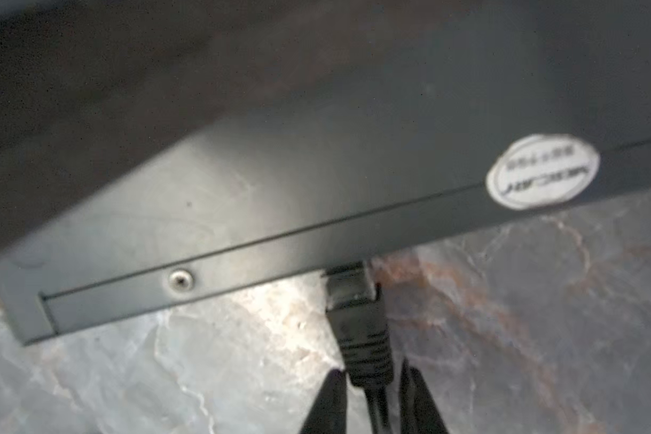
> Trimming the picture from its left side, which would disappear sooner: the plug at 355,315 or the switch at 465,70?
The plug
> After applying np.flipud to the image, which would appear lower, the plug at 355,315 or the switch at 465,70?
The switch
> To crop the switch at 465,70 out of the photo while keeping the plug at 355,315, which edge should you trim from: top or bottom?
Top
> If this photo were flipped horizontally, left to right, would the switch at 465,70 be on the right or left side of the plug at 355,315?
Left
